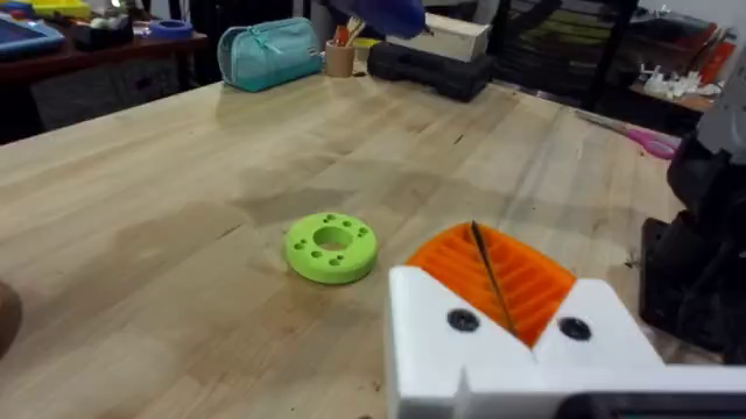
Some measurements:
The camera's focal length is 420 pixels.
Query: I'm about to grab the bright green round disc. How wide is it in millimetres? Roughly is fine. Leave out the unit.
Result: 84
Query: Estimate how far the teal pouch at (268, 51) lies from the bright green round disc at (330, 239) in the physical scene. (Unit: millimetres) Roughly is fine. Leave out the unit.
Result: 448
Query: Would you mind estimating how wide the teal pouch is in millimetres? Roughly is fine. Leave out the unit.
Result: 104
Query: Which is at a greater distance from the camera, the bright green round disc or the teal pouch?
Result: teal pouch
